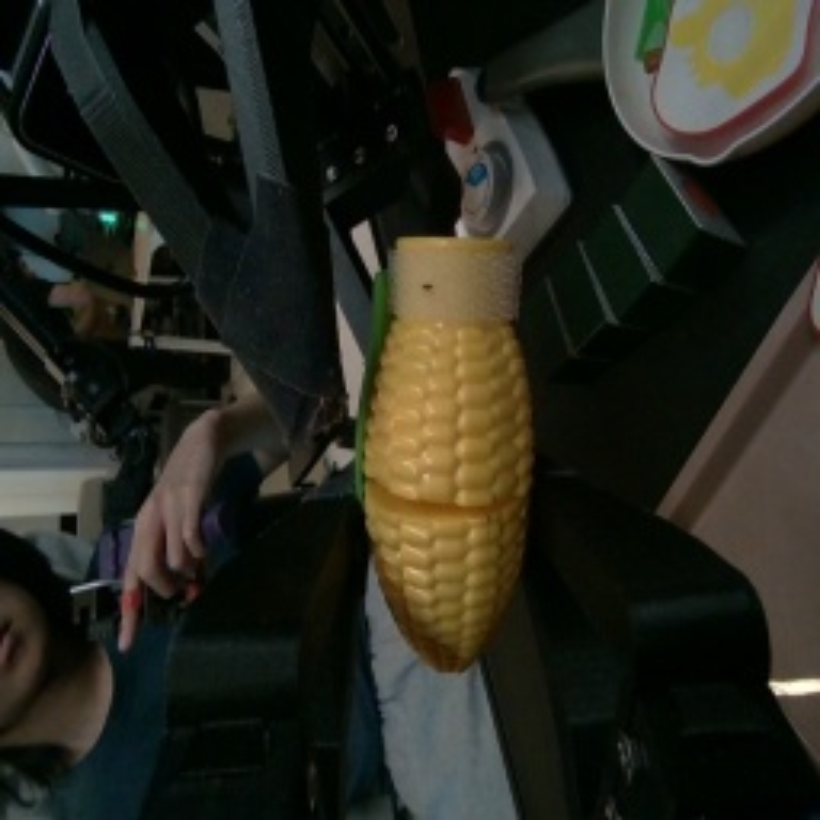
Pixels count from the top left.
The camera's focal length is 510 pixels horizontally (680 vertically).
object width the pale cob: 1.2 in.
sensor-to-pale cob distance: 3.5 in.
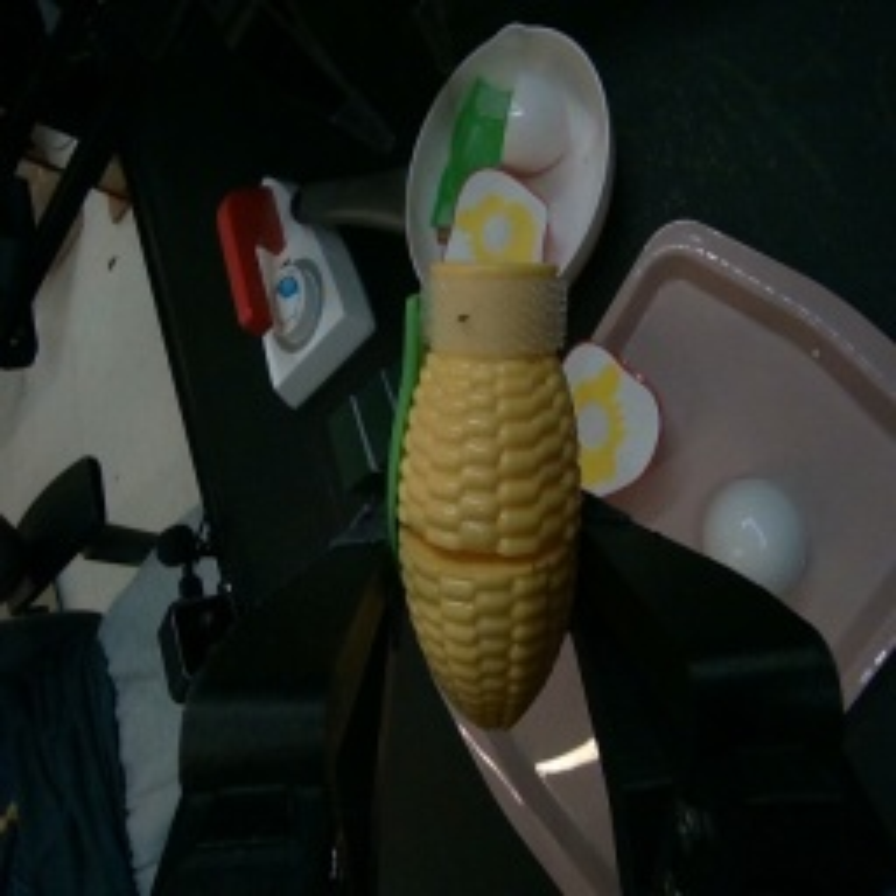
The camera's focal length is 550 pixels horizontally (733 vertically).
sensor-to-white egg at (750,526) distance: 8.3 in.
